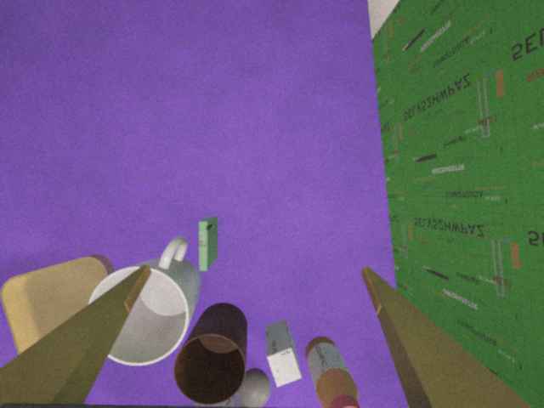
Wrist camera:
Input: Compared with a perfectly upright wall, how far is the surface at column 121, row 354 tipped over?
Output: 4°
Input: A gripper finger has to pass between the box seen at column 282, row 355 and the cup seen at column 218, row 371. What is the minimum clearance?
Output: 0.8 inches
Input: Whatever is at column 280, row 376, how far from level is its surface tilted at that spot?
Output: 0°
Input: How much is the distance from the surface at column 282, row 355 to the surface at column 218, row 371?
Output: 3.3 inches
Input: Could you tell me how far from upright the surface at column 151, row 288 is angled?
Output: 90°
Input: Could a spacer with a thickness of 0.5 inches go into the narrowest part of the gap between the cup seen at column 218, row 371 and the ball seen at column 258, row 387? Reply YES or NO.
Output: YES
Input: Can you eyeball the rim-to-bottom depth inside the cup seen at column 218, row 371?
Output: 2.9 inches
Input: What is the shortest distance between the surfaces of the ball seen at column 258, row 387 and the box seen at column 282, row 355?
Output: 0.8 inches
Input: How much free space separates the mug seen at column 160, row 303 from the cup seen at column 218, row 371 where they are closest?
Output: 0.2 inches
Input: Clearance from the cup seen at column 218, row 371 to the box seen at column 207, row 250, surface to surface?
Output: 2.3 inches
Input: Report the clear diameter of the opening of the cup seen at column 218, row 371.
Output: 2.6 inches
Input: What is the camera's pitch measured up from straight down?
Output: 3°
